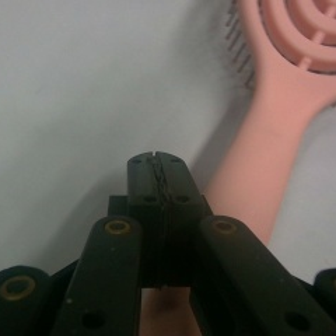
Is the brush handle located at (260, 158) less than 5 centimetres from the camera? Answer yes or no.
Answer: no
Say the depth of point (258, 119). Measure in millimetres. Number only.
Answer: 110
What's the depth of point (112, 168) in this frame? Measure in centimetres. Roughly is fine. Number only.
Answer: 13
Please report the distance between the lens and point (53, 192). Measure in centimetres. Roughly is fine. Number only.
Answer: 12
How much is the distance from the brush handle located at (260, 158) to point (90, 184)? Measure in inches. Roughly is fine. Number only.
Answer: 3
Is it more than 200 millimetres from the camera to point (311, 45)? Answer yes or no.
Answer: no
